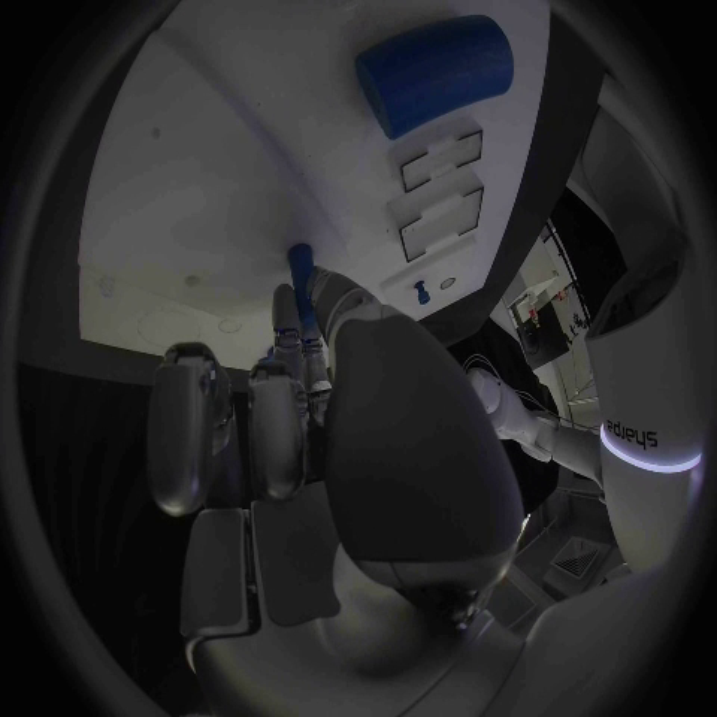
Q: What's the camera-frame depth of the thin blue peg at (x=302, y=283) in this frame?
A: 12.5 cm
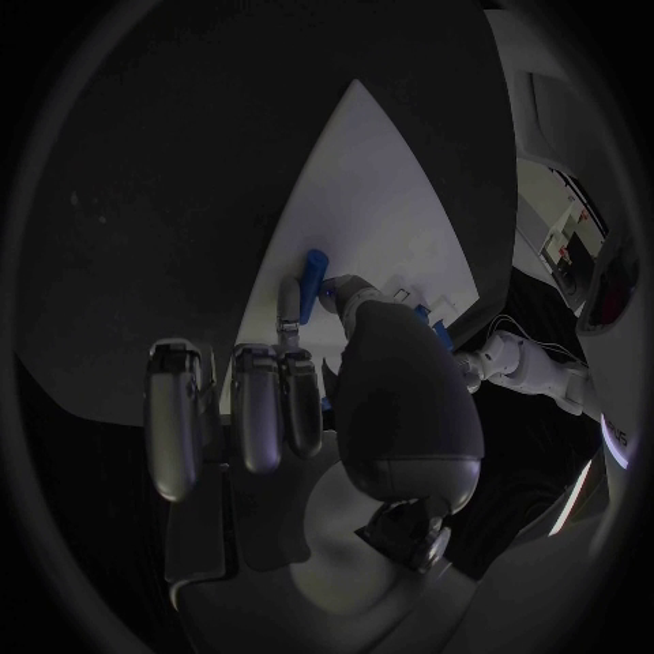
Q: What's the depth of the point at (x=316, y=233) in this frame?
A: 10.8 cm
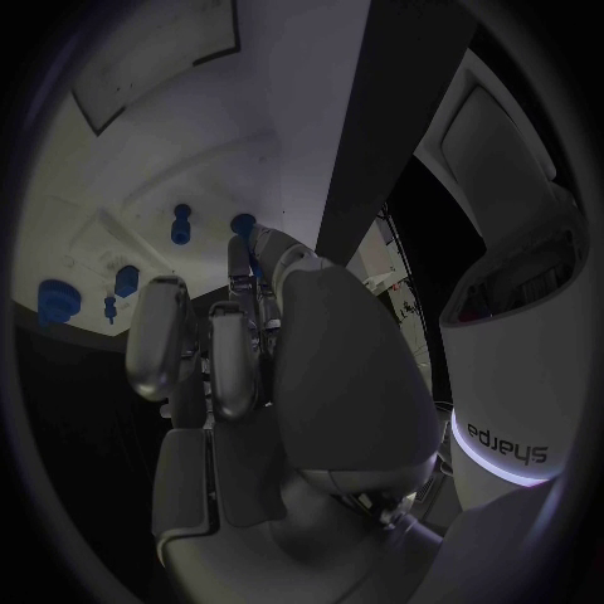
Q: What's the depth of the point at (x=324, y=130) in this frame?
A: 8.8 cm
